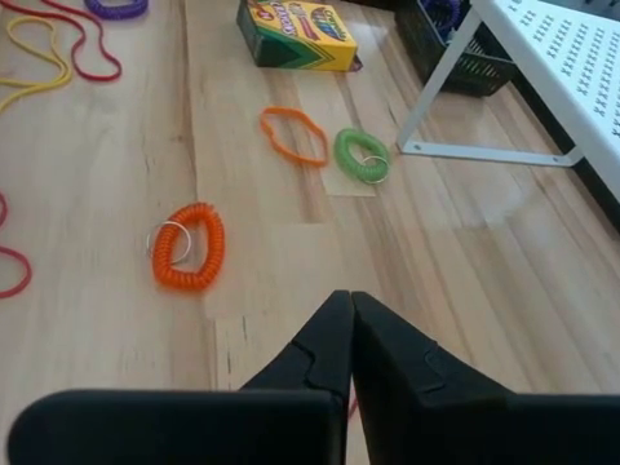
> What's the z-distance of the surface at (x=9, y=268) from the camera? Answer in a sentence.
In camera coordinates, the surface at (x=9, y=268) has a depth of 0.217m.
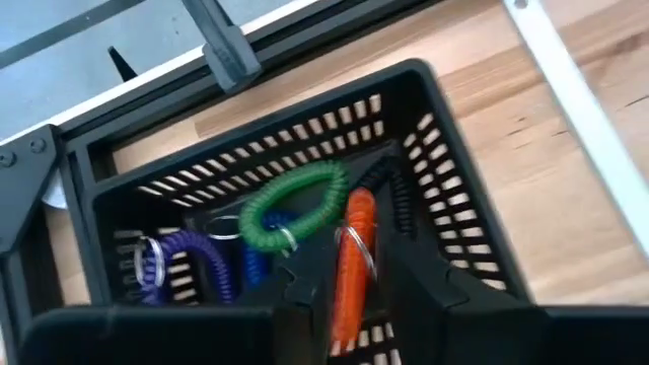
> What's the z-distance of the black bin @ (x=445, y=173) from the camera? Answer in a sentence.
In camera coordinates, the black bin @ (x=445, y=173) has a depth of 0.137m.
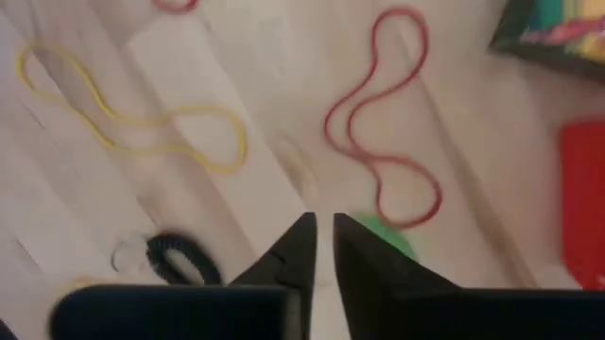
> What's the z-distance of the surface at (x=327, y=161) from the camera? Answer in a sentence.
In camera coordinates, the surface at (x=327, y=161) has a depth of 0.181m.
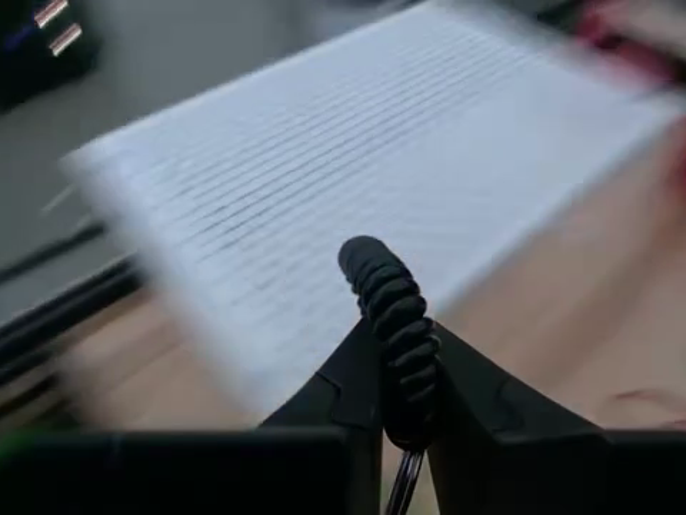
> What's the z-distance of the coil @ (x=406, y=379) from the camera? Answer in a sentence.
In camera coordinates, the coil @ (x=406, y=379) has a depth of 0.080m.
